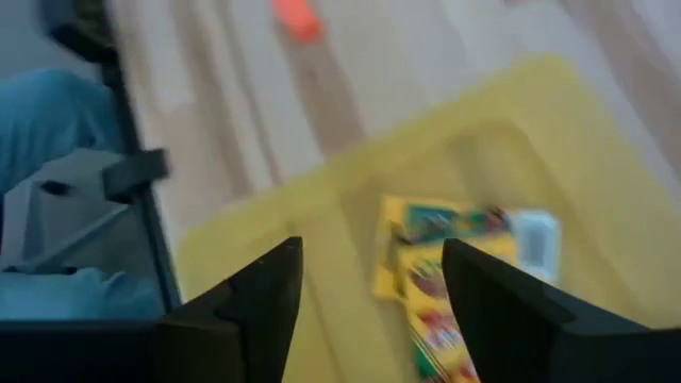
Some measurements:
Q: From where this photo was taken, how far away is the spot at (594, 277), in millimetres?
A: 227 mm
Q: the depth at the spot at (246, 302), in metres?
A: 0.066 m
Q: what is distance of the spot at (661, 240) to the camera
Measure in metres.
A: 0.225 m
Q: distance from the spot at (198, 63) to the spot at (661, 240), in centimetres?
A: 37.3 cm
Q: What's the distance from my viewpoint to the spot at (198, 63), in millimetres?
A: 304 mm
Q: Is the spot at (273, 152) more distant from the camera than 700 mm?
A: no
